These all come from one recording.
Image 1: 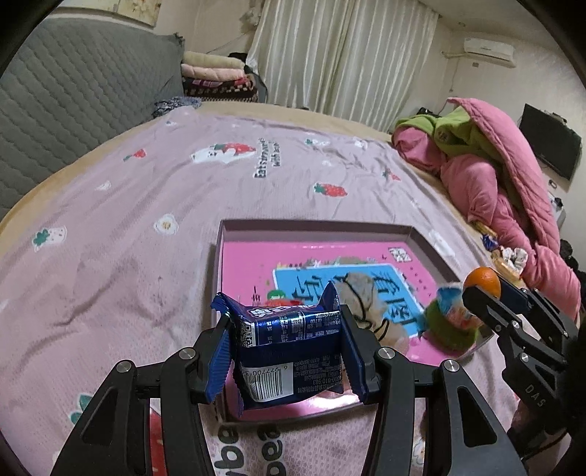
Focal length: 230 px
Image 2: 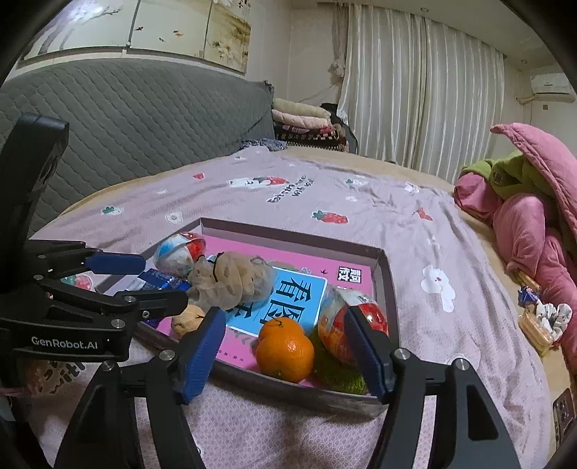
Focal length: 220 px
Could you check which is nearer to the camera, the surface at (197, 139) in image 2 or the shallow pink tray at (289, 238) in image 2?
the shallow pink tray at (289, 238) in image 2

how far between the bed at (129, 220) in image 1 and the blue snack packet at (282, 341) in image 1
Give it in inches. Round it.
~11 inches

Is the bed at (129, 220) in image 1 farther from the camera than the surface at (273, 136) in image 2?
nope

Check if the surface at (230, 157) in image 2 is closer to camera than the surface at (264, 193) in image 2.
nope

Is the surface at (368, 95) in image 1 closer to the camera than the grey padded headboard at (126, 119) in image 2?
nope

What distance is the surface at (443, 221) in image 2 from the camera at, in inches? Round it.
~19 inches

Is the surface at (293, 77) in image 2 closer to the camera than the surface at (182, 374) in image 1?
nope

